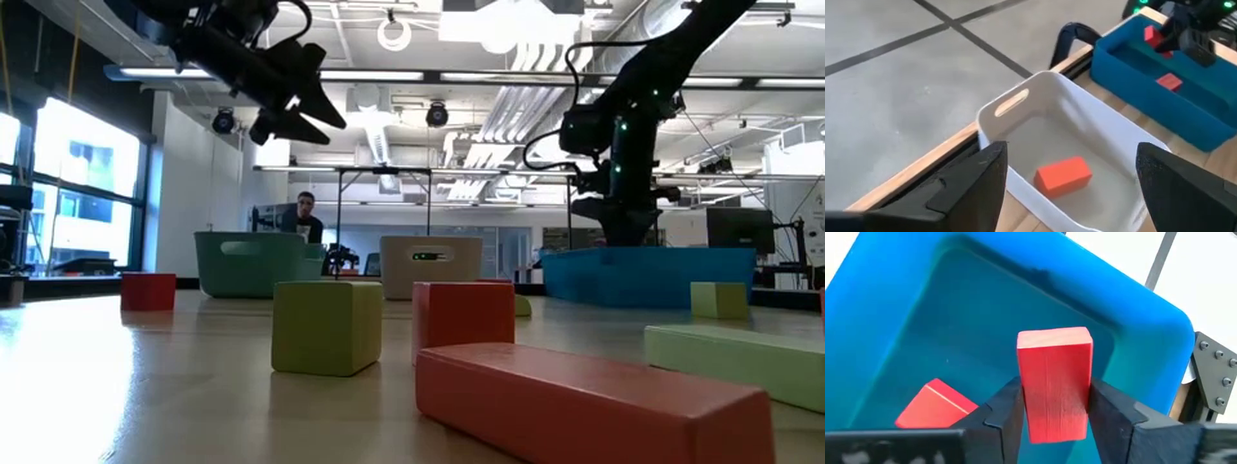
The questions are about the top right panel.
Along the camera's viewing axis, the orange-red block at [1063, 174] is 0.334 m out.
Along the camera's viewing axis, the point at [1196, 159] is 0.419 m out.
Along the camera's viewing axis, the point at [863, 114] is 1.431 m out.
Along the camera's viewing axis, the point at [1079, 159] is 0.349 m out.
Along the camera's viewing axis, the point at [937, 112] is 1.503 m out.
